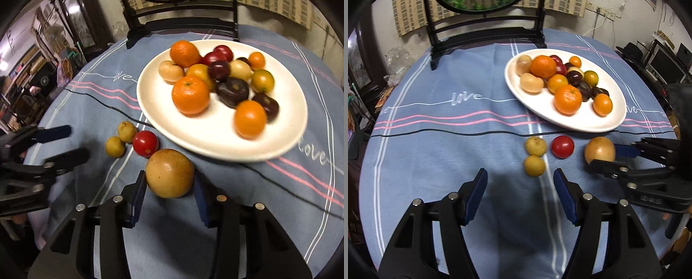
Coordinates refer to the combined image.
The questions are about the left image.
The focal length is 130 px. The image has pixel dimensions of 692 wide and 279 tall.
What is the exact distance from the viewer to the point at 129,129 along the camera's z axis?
160 mm

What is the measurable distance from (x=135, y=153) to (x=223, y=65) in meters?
0.15

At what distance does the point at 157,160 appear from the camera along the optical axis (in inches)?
4.29

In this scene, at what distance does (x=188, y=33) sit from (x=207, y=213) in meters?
0.45

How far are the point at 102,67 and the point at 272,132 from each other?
0.42 m

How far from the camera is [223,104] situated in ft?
0.53

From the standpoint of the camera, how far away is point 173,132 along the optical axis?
0.435 ft

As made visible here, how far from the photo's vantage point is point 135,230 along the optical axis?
0.12 meters

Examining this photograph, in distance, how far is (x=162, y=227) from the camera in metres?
0.12

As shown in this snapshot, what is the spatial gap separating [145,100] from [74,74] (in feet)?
6.37

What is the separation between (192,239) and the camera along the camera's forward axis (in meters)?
0.10

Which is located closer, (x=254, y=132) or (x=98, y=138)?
(x=254, y=132)

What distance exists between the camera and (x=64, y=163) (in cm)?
8.9

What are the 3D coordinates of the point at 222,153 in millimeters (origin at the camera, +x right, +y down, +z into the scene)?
(45, 11, 108)

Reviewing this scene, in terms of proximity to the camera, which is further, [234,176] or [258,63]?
[258,63]

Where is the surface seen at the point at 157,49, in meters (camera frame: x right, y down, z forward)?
(-0.032, -0.232, 0.280)

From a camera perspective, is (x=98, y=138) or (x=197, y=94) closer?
(x=197, y=94)
